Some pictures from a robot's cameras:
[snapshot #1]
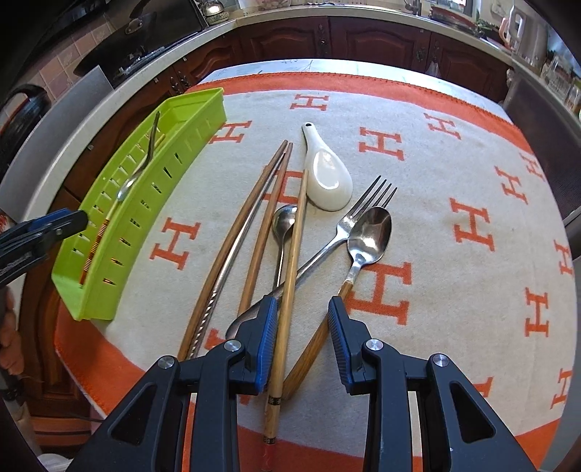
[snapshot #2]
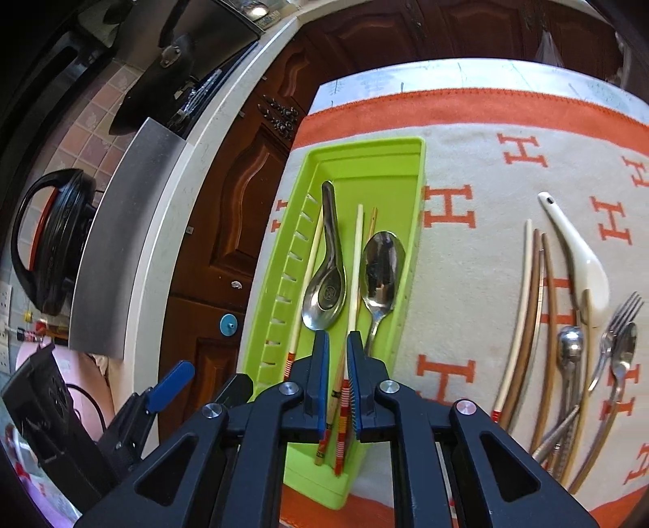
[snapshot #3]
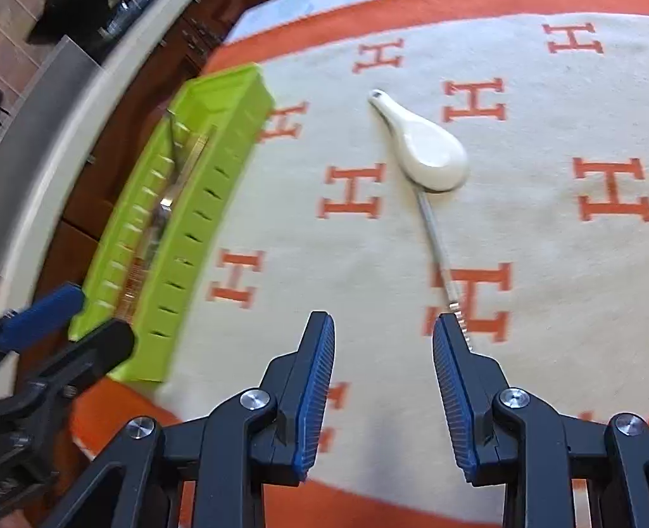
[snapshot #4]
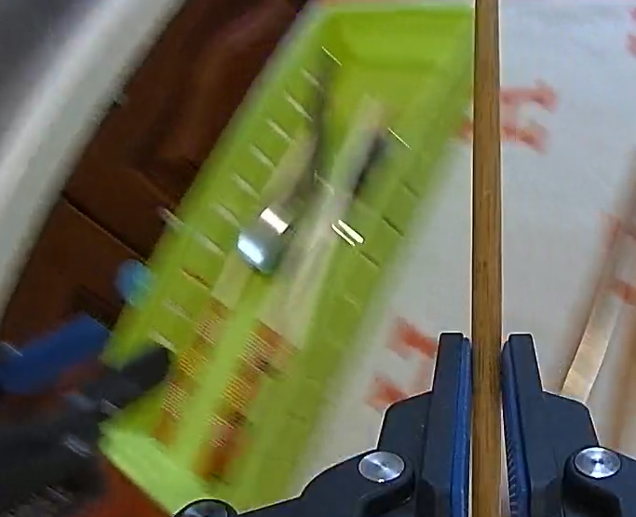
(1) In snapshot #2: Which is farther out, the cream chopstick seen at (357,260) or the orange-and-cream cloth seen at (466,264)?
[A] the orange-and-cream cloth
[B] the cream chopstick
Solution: B
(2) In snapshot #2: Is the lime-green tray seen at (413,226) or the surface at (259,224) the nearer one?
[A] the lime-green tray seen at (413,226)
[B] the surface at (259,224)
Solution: A
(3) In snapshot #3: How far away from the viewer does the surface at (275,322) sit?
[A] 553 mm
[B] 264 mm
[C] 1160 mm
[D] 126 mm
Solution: B
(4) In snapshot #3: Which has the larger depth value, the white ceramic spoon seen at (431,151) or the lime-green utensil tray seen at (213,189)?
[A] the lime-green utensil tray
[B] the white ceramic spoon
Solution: A
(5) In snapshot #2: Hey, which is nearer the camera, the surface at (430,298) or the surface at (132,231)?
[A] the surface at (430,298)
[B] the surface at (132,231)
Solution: A
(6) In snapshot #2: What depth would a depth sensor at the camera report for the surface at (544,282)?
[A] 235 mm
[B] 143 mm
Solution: B
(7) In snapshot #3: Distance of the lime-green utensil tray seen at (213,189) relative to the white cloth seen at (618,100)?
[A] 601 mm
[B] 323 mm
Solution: B
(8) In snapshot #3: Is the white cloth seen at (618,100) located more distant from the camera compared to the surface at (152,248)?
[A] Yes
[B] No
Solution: B
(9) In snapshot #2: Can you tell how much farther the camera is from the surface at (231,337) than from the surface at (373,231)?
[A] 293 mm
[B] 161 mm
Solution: B
